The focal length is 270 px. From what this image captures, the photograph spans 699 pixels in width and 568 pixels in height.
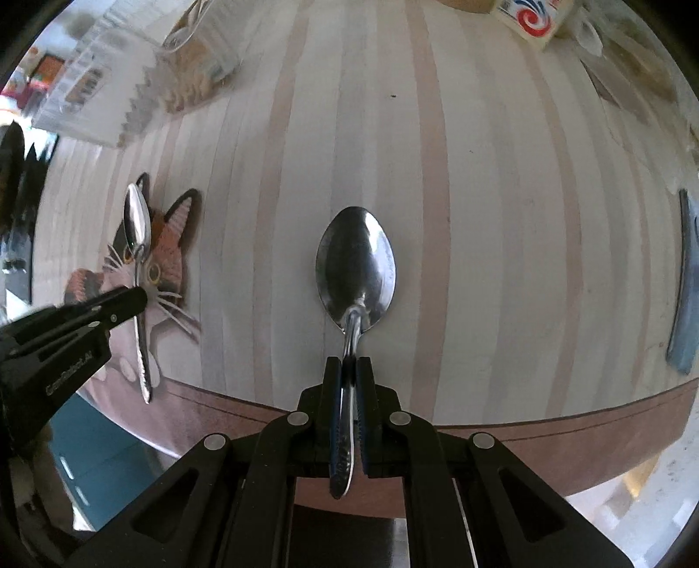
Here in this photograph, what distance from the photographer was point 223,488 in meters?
0.051

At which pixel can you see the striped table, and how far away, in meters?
(502,218), 0.130 meters

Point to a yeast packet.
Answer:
[530, 17]

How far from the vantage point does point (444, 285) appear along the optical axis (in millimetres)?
139

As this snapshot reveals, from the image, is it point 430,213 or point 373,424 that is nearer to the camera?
point 373,424

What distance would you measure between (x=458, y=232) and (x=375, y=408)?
0.338ft

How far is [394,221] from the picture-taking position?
0.466 feet

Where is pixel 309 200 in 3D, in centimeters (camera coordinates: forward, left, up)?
(15.0, 2.2, 5.7)

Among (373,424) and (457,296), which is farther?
(457,296)

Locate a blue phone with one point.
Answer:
(687, 284)

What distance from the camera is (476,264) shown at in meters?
0.135

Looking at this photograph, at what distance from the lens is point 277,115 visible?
0.149 metres

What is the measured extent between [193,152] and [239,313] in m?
0.134

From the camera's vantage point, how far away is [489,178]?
5.09 inches

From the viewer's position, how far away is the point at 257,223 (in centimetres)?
15.7

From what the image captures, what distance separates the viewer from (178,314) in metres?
0.174

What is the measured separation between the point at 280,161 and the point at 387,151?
2.63 inches

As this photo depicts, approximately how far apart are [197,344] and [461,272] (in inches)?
7.09

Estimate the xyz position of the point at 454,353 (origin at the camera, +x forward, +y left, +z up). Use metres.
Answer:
(0.141, -0.061, -0.031)

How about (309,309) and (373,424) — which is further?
(309,309)
